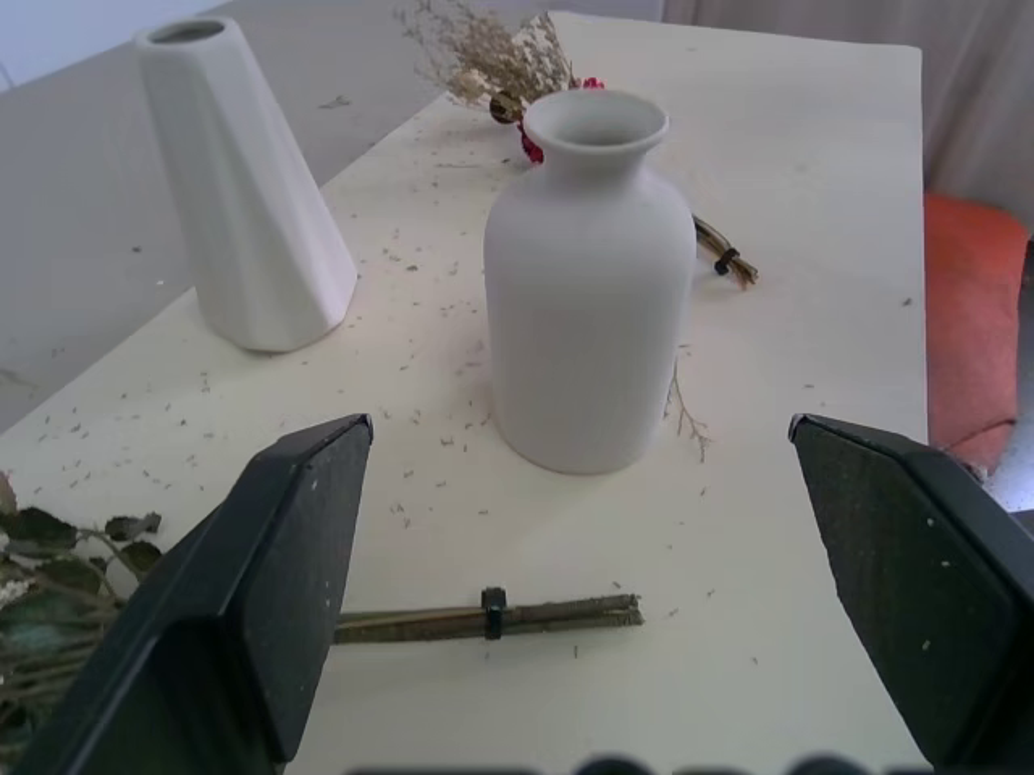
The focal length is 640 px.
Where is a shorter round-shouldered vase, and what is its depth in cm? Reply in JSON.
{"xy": [585, 283], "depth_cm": 20.3}
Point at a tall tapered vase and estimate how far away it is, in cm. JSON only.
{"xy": [243, 180], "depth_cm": 26.5}
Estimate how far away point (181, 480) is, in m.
0.272
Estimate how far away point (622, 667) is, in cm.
21.4
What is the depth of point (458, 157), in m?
0.470
